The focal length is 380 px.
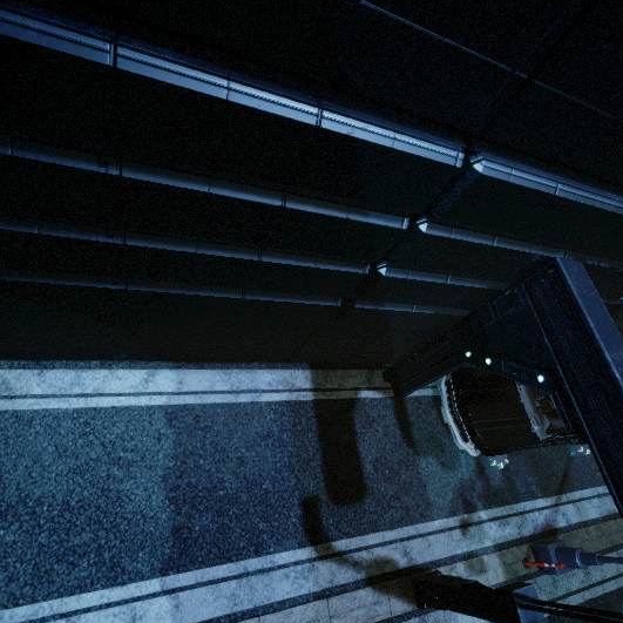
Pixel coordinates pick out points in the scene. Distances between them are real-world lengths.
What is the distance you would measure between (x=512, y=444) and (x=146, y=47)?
29.2 feet

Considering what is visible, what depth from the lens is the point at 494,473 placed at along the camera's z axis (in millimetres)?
9224

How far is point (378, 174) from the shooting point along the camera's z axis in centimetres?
371

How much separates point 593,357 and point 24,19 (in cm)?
654

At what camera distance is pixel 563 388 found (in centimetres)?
543

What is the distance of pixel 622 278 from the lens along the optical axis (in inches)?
257

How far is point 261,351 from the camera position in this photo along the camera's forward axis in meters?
7.76

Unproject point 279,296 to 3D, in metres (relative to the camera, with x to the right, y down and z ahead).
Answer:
(-0.46, -0.22, 5.61)

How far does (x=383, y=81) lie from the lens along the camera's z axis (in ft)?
10.3

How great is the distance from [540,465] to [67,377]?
37.5 feet

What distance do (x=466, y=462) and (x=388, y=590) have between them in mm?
3528

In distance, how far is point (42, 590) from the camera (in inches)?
211

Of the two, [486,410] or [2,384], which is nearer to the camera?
[2,384]

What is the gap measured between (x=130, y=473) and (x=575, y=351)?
7279 mm

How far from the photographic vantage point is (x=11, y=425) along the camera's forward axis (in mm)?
6176

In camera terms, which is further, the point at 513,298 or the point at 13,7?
the point at 513,298

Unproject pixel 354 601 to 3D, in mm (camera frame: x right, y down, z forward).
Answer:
(806, 5331, 6688)

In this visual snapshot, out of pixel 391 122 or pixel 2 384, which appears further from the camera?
pixel 2 384

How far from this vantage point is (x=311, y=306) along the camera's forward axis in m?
5.91

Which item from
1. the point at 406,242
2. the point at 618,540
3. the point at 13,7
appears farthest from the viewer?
the point at 618,540

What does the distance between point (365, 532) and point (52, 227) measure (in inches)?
289

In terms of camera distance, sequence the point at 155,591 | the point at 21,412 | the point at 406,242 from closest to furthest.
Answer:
1. the point at 406,242
2. the point at 155,591
3. the point at 21,412

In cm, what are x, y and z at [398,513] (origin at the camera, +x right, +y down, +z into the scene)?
(186, 431, 781)
